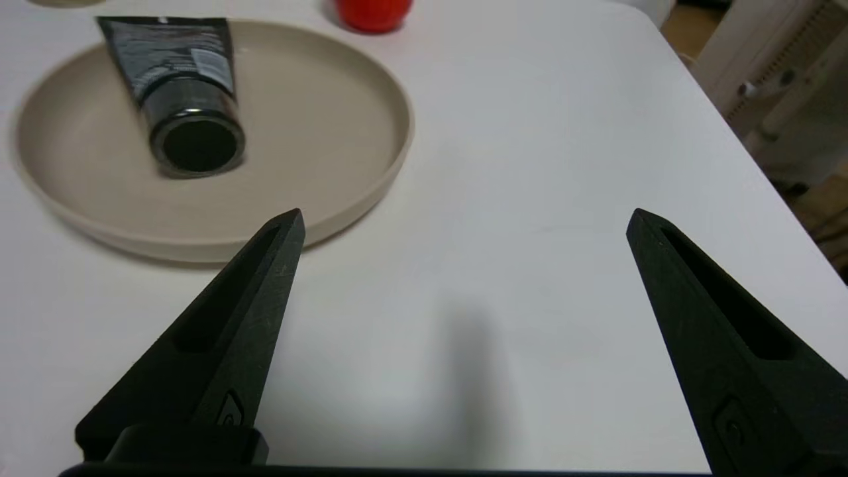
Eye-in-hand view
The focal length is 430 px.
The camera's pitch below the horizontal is 49 degrees.
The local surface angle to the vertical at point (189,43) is 84 degrees.
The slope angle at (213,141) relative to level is 84 degrees.
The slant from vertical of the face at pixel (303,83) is 88 degrees.
